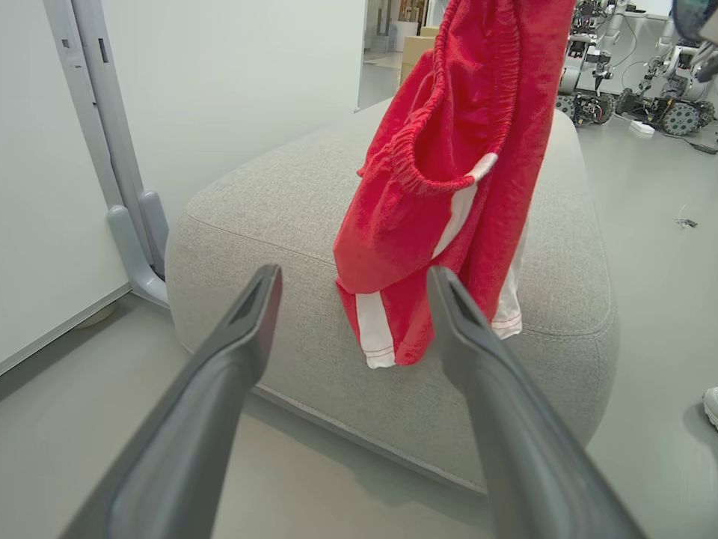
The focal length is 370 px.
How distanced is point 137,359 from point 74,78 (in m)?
0.49

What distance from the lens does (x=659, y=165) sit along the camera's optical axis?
169.3cm

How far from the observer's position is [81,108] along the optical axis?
55.8 centimetres

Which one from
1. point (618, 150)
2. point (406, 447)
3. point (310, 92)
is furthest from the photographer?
point (618, 150)

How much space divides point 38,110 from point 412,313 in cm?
61.7

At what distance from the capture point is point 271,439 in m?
0.56

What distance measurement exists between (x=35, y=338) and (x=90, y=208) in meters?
0.25

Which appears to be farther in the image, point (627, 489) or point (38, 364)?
point (38, 364)

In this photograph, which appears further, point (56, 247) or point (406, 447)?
point (56, 247)

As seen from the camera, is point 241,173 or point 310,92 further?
point 310,92

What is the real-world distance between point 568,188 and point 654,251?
743 millimetres

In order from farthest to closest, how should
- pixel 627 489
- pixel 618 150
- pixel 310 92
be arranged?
pixel 618 150
pixel 310 92
pixel 627 489

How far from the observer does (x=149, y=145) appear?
690 millimetres

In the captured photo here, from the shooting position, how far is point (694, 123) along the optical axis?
78.07 inches

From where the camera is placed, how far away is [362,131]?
671 millimetres

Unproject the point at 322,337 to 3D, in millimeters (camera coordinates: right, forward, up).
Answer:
(-40, 404, -76)

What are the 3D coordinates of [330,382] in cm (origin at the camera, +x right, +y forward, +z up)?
(-3.4, 43.1, -13.7)

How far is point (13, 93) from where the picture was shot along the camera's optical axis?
0.47 m

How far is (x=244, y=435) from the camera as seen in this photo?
562 millimetres

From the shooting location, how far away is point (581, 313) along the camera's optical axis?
34.2 centimetres

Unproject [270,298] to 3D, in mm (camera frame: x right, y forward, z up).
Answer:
(-24, 99, -8)

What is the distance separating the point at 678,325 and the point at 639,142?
1644 mm

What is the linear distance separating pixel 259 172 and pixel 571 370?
449mm
